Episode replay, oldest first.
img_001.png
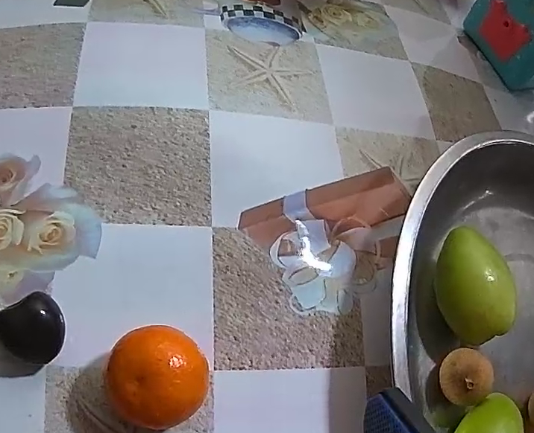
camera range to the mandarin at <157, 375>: 13.8 cm.
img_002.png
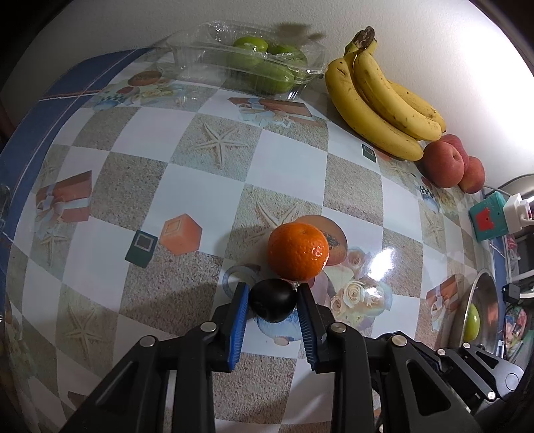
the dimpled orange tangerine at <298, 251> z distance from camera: 11.8 cm.
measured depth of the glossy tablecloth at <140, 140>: 14.5 cm.
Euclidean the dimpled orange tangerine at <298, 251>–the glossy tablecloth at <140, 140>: 16.7 cm.
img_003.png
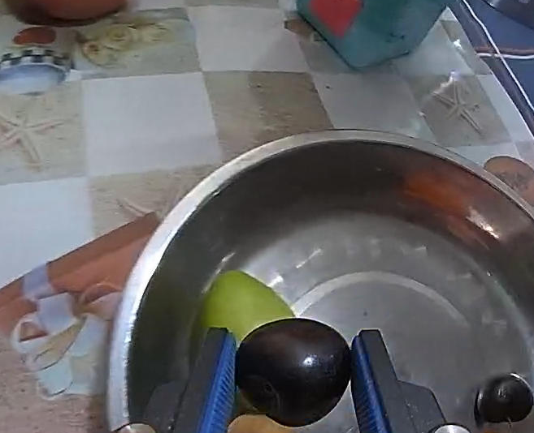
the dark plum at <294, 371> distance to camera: 11.5 cm.
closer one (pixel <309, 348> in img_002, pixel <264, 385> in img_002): Pixel <309, 348> in img_002.
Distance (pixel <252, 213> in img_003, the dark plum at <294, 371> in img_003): 11.2 cm.
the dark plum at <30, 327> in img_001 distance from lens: 14.3 cm.
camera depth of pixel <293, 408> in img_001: 17.5 cm.
